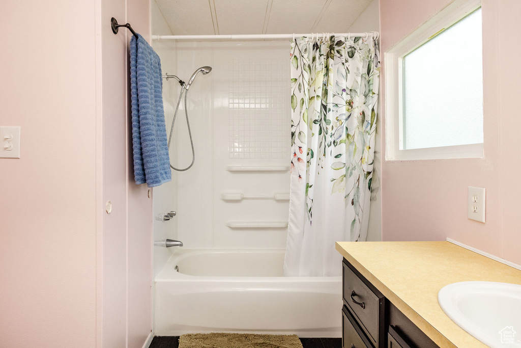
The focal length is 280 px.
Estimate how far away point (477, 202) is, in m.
0.994
